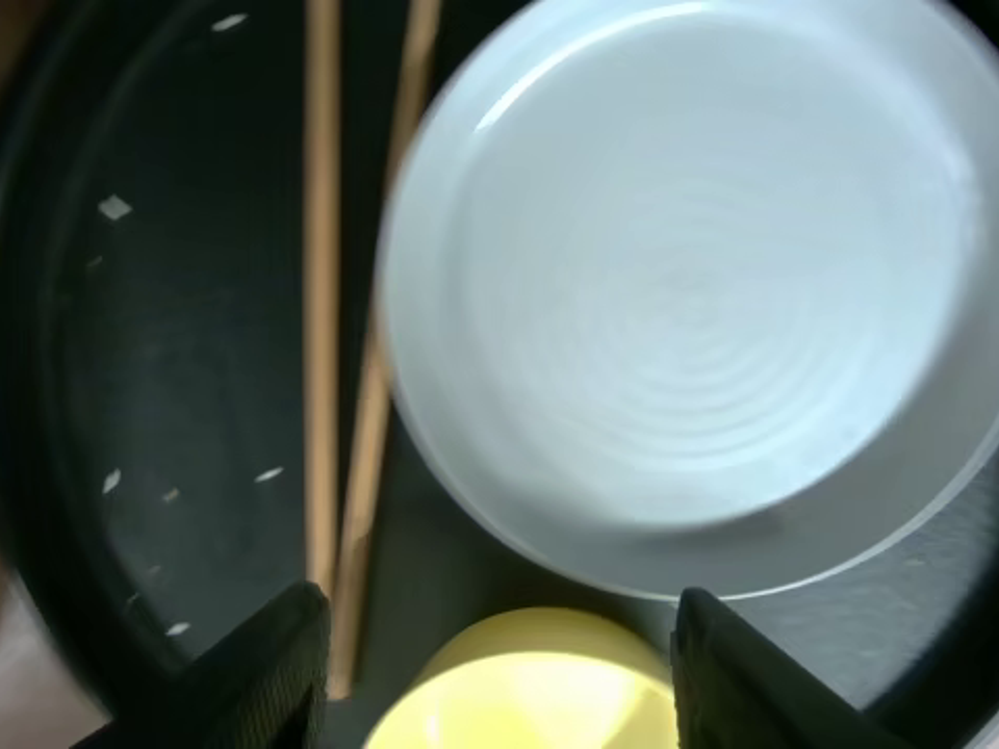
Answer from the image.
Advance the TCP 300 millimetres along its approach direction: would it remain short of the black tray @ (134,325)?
No

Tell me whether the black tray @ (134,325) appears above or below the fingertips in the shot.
Above

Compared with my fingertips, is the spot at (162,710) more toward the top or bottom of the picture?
Bottom

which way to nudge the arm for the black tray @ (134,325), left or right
Left

